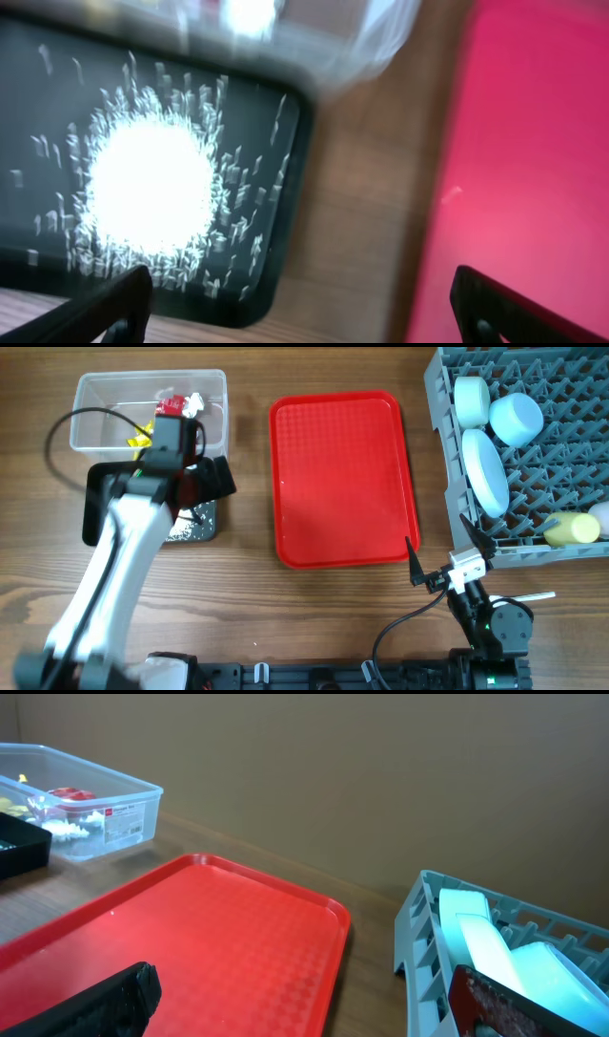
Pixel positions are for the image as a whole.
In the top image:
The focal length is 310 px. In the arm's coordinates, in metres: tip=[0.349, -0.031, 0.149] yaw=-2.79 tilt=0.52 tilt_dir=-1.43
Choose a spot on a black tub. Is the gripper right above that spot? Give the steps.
Black tub: at (291, 192)
Going straight down, the gripper lands at: (280, 223)
Gap right in the image ≈ 0.008 m
Gap up in the image ≈ 0.026 m
Image right, in the arm's axes = (cos(yaw), sin(yaw)) = (cos(-2.79), sin(-2.79)) = (-0.939, -0.344)
Image up, in the arm's axes = (-sin(yaw), cos(yaw)) = (0.344, -0.939)
Move = gap right * image right + gap up * image up = 0.008 * (-0.939, -0.344) + 0.026 * (0.344, -0.939) = (0.001, -0.027) m
Goal = tip + move = (0.349, -0.031) + (0.001, -0.027) = (0.350, -0.058) m
Length of the move = sqrt(0.001^2 + (-0.027)^2) = 0.027 m
Lined up (within 0.02 m)? 0.027 >= 0.02, so no
